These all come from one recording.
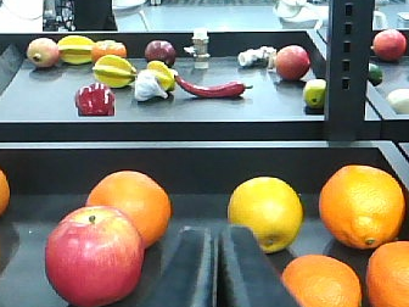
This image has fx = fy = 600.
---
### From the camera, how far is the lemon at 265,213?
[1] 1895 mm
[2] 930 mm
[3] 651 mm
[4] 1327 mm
[3]

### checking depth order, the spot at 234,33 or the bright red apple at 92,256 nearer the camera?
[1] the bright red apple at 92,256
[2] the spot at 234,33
[1]

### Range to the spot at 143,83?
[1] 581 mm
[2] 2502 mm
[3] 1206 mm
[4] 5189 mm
[3]

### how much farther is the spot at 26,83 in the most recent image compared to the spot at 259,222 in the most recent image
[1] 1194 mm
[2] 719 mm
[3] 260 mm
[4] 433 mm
[2]

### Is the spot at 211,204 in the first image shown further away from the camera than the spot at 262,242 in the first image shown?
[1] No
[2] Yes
[2]

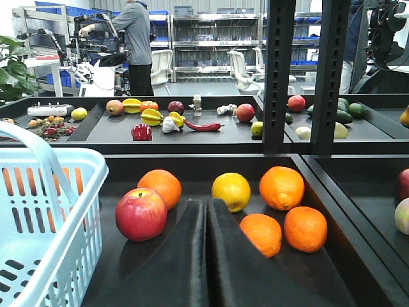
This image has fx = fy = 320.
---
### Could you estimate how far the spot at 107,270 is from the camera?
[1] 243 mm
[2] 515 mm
[2]

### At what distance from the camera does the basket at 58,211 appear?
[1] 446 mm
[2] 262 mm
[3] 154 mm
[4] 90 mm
[1]

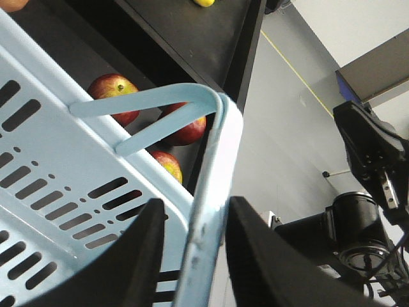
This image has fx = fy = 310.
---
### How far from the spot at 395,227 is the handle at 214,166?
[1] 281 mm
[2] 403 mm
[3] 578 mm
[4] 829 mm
[2]

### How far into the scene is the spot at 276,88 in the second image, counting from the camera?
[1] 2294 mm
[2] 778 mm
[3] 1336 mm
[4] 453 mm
[2]

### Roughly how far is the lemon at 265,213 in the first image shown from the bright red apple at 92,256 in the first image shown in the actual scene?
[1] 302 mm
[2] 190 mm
[2]

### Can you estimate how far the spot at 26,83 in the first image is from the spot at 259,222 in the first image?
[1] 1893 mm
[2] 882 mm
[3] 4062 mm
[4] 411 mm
[2]

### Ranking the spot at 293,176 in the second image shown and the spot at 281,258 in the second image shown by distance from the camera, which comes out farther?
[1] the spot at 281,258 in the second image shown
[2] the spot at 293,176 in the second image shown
[2]

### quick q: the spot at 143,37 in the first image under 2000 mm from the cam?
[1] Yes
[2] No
[1]

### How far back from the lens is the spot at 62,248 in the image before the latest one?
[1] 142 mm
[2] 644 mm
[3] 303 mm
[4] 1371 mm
[3]

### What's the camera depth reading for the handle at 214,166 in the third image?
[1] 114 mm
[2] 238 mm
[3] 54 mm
[1]

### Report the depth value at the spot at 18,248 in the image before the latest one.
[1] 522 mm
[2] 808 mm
[1]

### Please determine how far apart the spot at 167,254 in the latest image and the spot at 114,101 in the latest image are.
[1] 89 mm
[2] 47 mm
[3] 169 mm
[3]

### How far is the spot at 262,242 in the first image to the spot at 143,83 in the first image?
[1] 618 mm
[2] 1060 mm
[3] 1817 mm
[1]

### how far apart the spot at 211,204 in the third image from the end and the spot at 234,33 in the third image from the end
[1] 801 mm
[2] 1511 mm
[1]

